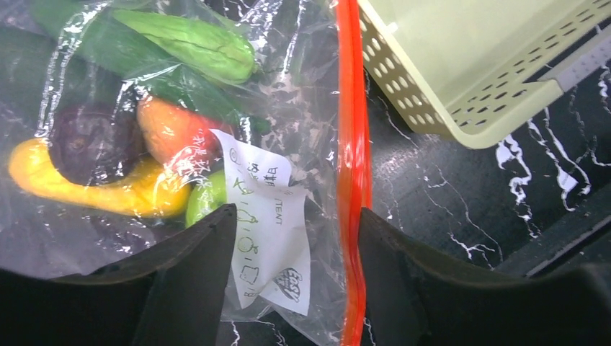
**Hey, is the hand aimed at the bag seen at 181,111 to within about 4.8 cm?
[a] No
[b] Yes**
[a]

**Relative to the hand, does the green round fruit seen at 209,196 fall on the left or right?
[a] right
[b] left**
[b]

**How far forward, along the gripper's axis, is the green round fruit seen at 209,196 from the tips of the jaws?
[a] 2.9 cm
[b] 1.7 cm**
[a]

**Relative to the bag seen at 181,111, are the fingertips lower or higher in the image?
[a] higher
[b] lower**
[b]

